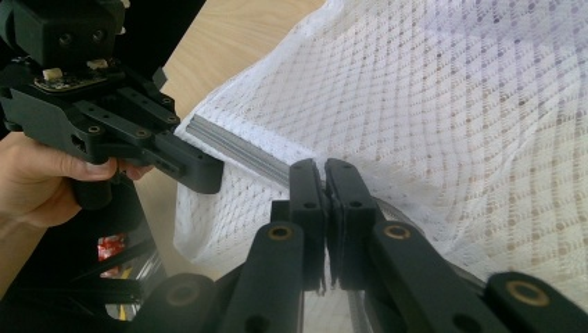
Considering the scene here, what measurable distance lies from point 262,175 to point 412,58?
0.11 m

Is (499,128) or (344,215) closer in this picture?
(344,215)

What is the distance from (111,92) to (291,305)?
0.551ft

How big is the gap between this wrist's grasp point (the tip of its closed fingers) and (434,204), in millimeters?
45

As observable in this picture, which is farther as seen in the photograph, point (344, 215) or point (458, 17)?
point (458, 17)

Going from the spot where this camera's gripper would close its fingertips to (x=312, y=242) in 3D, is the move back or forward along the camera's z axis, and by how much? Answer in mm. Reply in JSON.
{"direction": "back", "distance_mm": 37}

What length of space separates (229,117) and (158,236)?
0.655 feet

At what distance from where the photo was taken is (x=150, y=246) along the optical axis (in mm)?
1411

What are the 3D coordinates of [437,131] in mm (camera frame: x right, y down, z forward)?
(68, -17, 143)

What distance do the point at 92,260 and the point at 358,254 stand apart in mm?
1674

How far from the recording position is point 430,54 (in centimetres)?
16.0

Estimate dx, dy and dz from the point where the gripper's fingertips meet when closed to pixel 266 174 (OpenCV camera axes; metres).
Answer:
(-0.019, -0.003, 0.006)

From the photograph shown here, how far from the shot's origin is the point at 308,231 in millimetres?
75

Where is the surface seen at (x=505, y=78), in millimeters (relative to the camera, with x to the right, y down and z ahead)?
(94, -39, 133)

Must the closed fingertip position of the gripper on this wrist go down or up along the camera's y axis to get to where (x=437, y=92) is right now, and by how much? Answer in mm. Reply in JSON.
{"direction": "up", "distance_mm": 44}

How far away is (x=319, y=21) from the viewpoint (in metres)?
0.19

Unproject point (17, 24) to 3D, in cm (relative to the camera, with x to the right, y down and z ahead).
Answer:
(-12.3, -6.3, 13.4)

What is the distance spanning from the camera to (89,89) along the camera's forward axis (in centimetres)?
15.4

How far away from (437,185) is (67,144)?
0.549 feet

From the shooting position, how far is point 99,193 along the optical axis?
202 mm

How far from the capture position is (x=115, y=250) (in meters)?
1.48

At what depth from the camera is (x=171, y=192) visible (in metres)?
0.30

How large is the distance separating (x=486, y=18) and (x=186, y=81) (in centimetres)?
31.7

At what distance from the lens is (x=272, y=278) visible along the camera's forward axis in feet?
0.18

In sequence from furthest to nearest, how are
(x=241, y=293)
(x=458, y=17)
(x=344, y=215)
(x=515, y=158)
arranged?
(x=458, y=17) > (x=515, y=158) > (x=344, y=215) > (x=241, y=293)

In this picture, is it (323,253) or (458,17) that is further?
(458,17)

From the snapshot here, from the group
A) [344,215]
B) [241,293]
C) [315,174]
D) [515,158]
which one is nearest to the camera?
[241,293]
